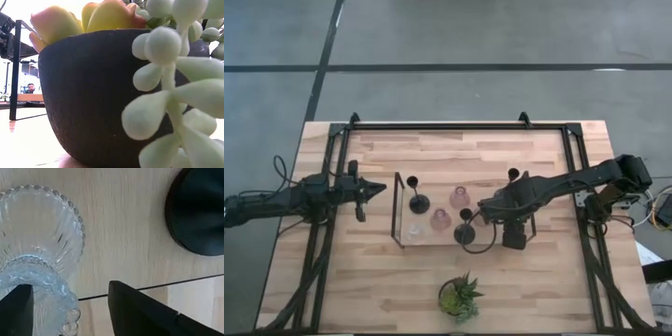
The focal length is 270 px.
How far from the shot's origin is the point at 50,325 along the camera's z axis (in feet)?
0.430

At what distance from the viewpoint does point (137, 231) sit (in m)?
0.210

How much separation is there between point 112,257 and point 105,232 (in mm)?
22

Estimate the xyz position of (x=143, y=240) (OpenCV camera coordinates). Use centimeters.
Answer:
(2.2, -0.9, 21.4)

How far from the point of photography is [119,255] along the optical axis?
0.702 ft

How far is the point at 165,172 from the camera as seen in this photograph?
0.657 ft

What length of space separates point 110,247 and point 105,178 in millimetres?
52

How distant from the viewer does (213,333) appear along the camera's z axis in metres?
0.074

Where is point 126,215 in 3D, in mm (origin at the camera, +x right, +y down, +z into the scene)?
(10, -27, 204)

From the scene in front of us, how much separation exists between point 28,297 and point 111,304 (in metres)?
0.035

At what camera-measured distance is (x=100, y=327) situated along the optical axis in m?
0.266

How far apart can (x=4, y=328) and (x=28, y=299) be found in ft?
0.071

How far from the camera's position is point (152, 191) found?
0.664 ft

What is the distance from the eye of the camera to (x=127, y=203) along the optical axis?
0.200 m

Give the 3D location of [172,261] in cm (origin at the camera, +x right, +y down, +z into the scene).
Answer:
(4.5, 0.7, 22.7)

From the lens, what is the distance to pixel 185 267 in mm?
232
